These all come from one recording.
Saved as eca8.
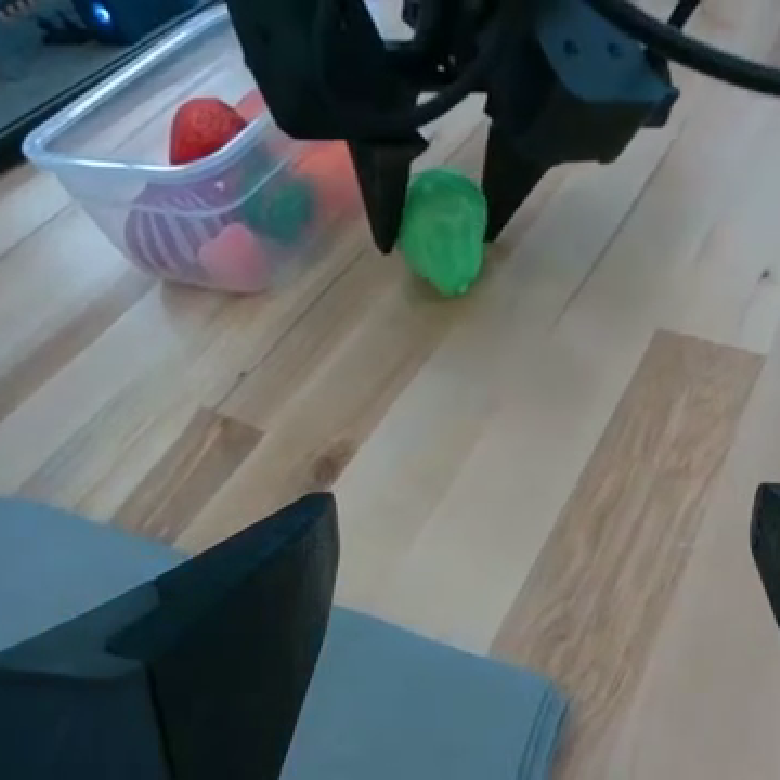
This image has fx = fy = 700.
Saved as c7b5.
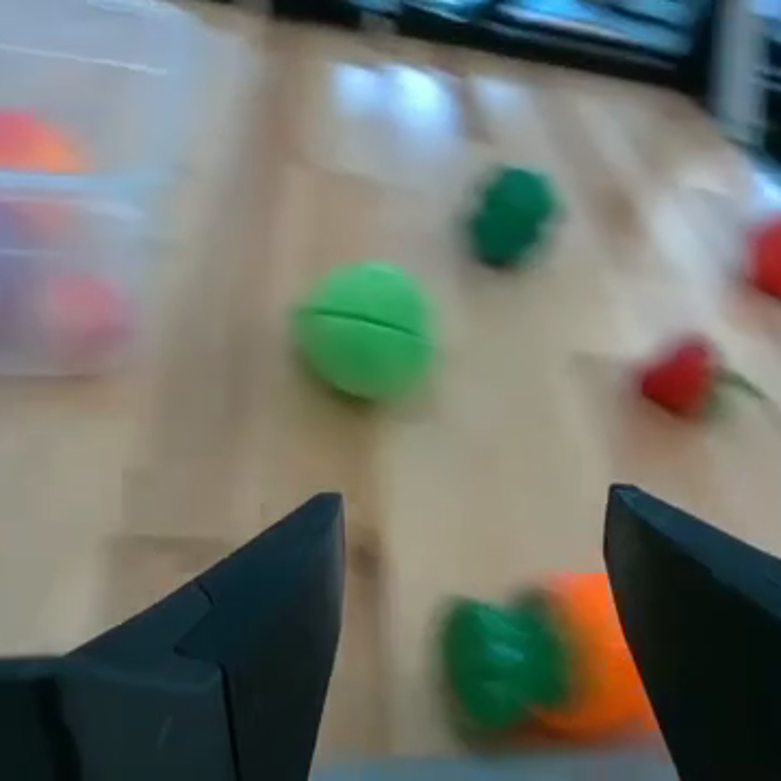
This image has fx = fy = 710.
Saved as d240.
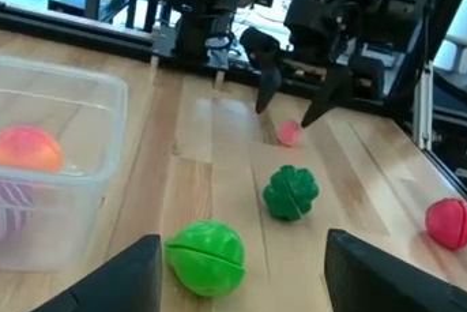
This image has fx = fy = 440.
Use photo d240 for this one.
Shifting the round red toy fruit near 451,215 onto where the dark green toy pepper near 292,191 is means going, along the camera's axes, 162 millimetres left, 25 millimetres up and 35 millimetres back.
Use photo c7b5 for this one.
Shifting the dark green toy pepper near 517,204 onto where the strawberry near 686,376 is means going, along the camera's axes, 63 millimetres right, 85 millimetres down and 50 millimetres back.
